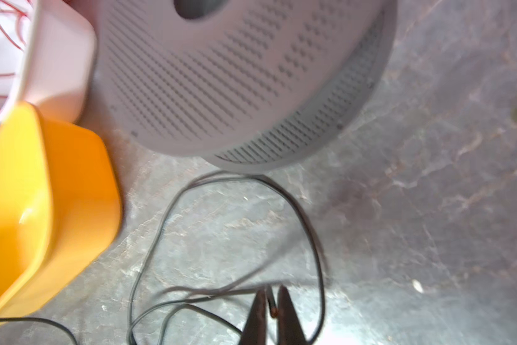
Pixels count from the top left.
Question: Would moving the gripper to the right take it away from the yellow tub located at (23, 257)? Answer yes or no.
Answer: yes

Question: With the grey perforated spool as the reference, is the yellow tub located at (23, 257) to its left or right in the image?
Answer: left

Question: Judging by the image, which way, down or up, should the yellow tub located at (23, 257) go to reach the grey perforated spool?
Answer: up

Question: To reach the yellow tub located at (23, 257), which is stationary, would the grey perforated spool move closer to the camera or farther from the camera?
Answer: farther

